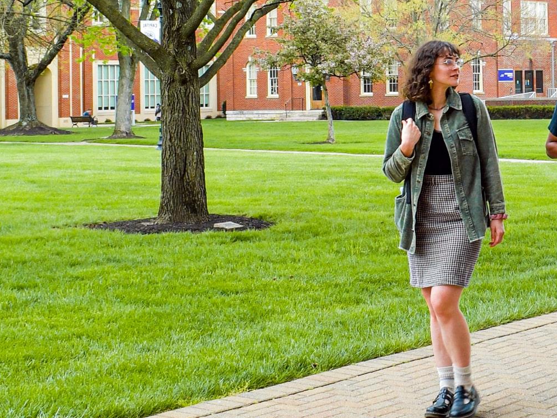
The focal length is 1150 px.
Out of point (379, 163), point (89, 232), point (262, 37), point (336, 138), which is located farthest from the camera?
point (262, 37)

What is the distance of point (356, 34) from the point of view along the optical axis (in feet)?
125

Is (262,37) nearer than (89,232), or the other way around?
(89,232)

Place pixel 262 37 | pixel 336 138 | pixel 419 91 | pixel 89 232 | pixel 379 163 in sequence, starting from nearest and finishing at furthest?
pixel 419 91 → pixel 89 232 → pixel 379 163 → pixel 336 138 → pixel 262 37

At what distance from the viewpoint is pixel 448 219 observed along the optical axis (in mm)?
5159

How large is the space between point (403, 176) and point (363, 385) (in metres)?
1.26

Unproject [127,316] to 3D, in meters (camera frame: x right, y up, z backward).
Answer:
(-1.01, -0.72, -7.69)

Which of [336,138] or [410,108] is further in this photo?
[336,138]

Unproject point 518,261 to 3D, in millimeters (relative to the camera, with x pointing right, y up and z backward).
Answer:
(2160, -472, -10406)

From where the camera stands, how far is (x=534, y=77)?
71.2 meters

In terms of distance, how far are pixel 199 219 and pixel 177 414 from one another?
7.55 m

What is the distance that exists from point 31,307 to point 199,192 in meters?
5.02

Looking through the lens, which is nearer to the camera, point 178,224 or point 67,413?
point 67,413

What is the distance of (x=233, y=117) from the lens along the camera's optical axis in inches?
2643

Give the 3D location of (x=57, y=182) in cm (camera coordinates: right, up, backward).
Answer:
(-372, 45, -1924)

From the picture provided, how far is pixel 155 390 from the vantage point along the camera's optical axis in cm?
568

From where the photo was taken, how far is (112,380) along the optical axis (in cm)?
589

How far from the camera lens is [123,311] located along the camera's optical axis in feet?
25.8

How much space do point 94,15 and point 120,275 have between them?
19.2 m

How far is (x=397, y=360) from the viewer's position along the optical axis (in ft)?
21.1

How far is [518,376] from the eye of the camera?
600 cm

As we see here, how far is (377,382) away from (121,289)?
3.31 m

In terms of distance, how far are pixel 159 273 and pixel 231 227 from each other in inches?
118
